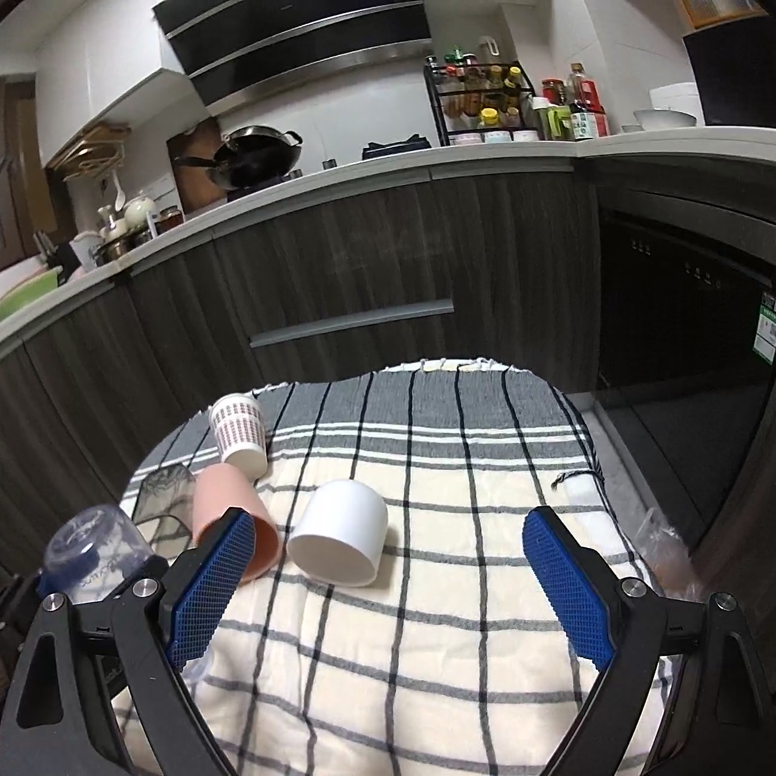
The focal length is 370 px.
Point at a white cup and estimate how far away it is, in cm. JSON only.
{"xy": [340, 534], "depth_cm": 23.2}
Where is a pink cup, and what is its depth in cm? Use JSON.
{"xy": [224, 489], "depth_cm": 28.9}
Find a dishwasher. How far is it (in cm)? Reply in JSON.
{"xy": [687, 333], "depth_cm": 47.2}
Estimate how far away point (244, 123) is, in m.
1.08
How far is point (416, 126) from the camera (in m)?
1.08
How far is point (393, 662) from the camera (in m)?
0.20
